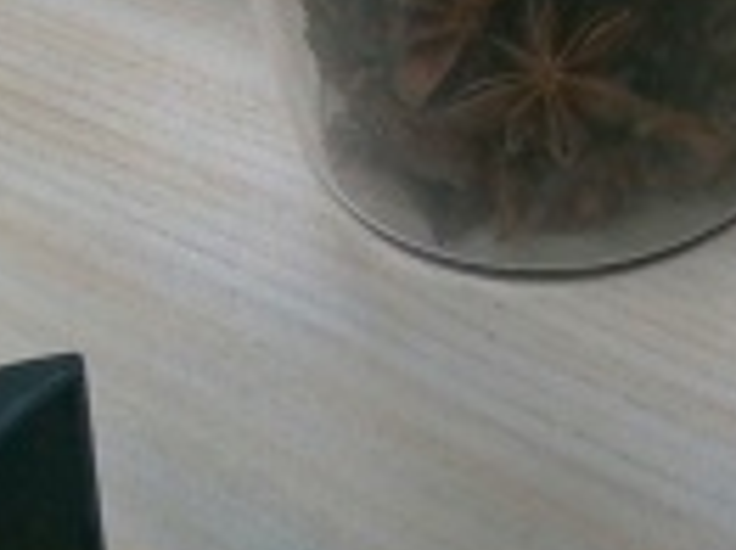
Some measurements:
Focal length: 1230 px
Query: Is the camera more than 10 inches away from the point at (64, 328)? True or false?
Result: False
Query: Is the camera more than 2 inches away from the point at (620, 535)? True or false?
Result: True
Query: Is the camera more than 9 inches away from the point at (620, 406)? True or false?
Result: False
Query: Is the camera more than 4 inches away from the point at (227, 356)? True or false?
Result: True
